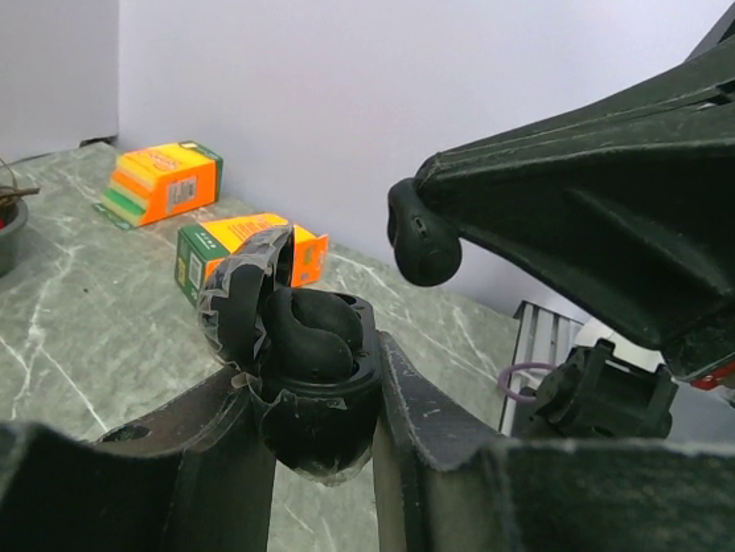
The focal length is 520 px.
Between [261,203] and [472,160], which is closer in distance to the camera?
[472,160]

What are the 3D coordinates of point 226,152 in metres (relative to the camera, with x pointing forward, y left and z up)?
(0.802, 0.220, 0.192)

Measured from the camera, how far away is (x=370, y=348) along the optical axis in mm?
114

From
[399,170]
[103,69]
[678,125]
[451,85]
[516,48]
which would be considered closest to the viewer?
[678,125]

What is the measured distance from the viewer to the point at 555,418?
41.3 cm

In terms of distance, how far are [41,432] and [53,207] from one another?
71.5 cm

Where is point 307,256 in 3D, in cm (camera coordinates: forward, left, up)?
(60.9, 7.1, 2.3)

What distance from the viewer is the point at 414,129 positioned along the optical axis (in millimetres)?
685

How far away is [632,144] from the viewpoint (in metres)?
0.111

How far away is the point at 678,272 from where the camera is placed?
5.02 inches

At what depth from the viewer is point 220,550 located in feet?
0.222

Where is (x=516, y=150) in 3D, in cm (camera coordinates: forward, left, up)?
(12.0, -3.4, 2.9)

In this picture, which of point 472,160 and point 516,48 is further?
point 516,48

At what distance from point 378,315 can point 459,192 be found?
512mm

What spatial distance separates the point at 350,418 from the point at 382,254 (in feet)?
2.274

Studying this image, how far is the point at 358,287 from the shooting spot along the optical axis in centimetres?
67.1

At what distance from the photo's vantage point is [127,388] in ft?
1.464

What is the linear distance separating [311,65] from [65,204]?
37.0 centimetres

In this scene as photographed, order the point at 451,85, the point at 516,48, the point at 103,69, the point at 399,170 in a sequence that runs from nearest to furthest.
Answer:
the point at 516,48 < the point at 451,85 < the point at 399,170 < the point at 103,69

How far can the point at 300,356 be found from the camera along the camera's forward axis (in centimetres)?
9.5

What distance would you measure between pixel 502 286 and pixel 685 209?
0.637 metres

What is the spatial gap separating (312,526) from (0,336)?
32.6cm

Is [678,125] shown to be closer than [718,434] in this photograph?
Yes
